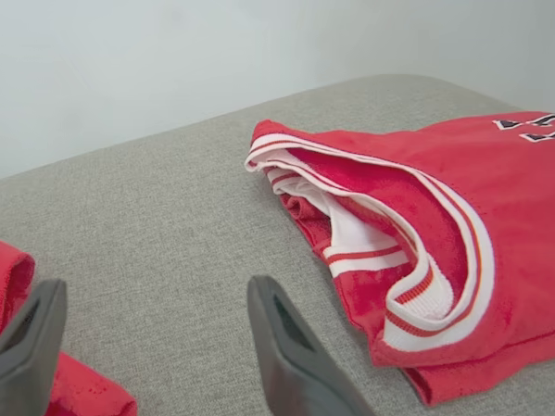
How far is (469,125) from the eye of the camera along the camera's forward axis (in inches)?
12.19

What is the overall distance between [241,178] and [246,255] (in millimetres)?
85

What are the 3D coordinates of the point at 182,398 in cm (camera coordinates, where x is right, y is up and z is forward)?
(-3.8, -7.9, 17.7)

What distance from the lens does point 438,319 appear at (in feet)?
0.565

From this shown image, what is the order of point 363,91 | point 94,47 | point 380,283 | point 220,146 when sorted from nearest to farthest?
1. point 380,283
2. point 220,146
3. point 363,91
4. point 94,47

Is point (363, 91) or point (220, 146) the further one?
point (363, 91)

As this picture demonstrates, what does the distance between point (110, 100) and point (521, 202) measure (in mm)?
499

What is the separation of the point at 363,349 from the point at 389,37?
0.576 m

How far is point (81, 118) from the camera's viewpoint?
0.580 m

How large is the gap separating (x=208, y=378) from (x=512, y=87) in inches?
29.56

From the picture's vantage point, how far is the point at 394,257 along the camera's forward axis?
8.74 inches

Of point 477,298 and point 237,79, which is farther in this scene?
point 237,79

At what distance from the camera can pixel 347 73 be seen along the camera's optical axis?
68.9 cm

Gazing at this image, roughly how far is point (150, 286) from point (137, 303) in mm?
13

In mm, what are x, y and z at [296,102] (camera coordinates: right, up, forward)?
(15, 99, 467)

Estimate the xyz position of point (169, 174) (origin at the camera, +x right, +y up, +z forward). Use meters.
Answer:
(-0.081, 0.026, 0.342)

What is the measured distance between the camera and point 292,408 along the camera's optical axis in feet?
0.266

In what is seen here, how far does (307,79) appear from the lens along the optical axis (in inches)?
26.46

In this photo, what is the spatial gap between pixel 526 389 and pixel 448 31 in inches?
24.69

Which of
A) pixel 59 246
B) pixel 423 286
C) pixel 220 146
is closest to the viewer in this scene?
pixel 423 286

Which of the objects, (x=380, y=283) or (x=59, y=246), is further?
(x=59, y=246)

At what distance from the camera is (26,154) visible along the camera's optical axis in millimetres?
570

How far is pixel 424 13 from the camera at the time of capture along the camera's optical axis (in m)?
0.692
